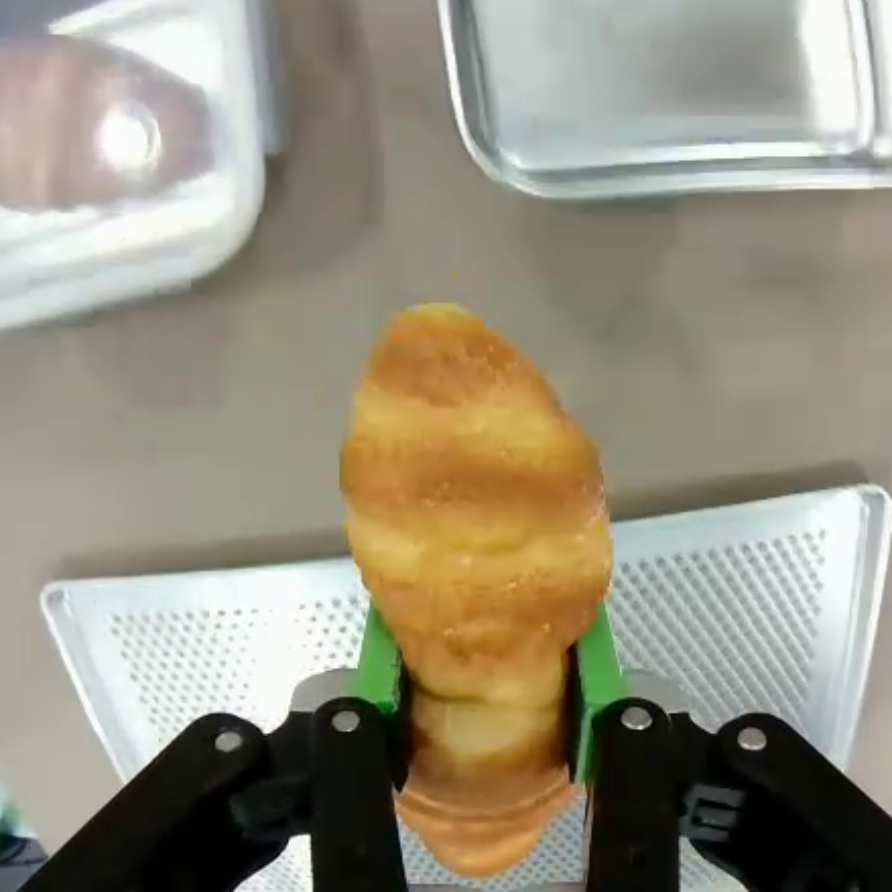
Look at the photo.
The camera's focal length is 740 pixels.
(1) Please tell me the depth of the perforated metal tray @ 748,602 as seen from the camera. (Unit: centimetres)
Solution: 33.0cm, roughly.
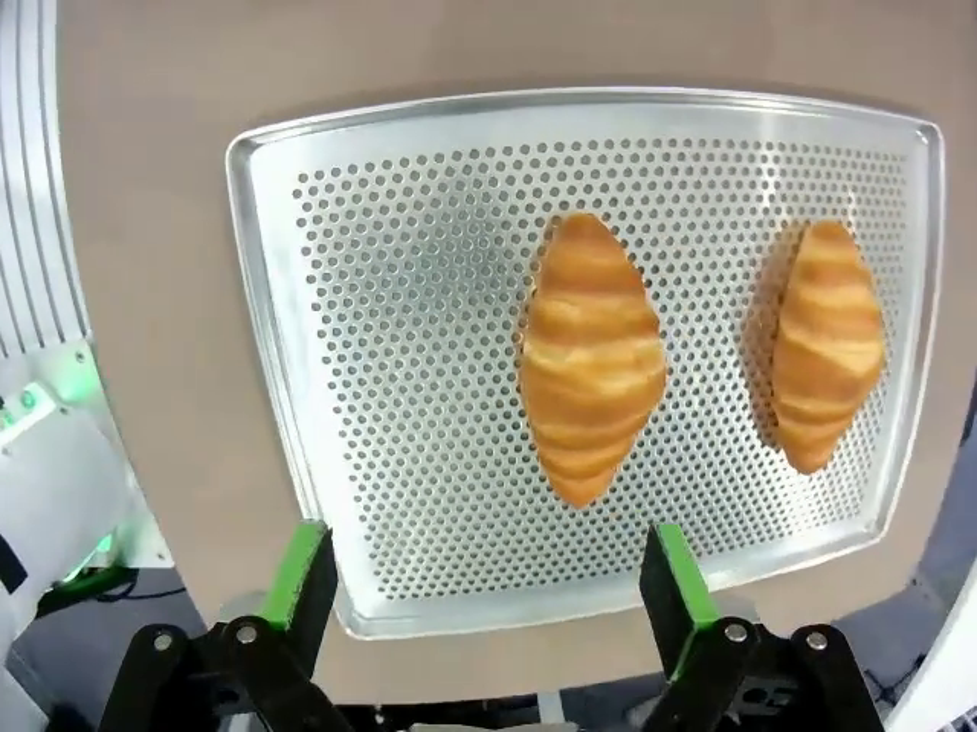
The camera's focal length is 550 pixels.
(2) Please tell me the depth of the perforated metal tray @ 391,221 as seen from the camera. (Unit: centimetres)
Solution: 25.2cm, roughly.
